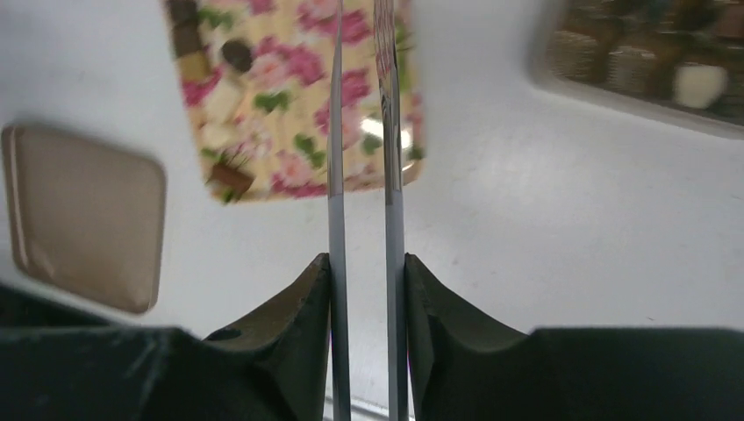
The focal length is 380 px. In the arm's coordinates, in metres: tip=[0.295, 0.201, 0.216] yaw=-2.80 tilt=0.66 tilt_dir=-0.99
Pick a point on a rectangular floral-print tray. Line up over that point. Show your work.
Rectangular floral-print tray: pixel (252, 44)
Where the gripper would land: (411, 183)
Error right in the image: about -0.143 m
Error up in the image: about 0.119 m
Image right, in the arm's axes = (cos(yaw), sin(yaw)) = (cos(-2.80), sin(-2.80)) = (-0.942, -0.335)
Image up, in the arm's axes = (-sin(yaw), cos(yaw)) = (0.335, -0.942)
Move = error right * image right + error up * image up = -0.143 * (-0.942, -0.335) + 0.119 * (0.335, -0.942) = (0.175, -0.064) m
Target = tip + move = (0.295, 0.201) + (0.175, -0.064) = (0.470, 0.137) m
Distance to move = sqrt(0.175^2 + (-0.064)^2) = 0.186 m
Already lined up (within 0.02 m)? 0.186 >= 0.02, so no
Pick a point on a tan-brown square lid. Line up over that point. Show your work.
Tan-brown square lid: pixel (86, 189)
Where the gripper would land: (411, 183)
Error right in the image: about -0.353 m
Error up in the image: about -0.017 m
Image right, in the arm's axes = (cos(yaw), sin(yaw)) = (cos(-2.80), sin(-2.80)) = (-0.942, -0.335)
Image up, in the arm's axes = (-sin(yaw), cos(yaw)) = (0.335, -0.942)
Move = error right * image right + error up * image up = -0.353 * (-0.942, -0.335) + (-0.017) * (0.335, -0.942) = (0.327, 0.134) m
Target = tip + move = (0.295, 0.201) + (0.327, 0.134) = (0.622, 0.335) m
Distance to move = sqrt(0.327^2 + 0.134^2) = 0.353 m
Already lined up (within 0.02 m)? 0.353 >= 0.02, so no
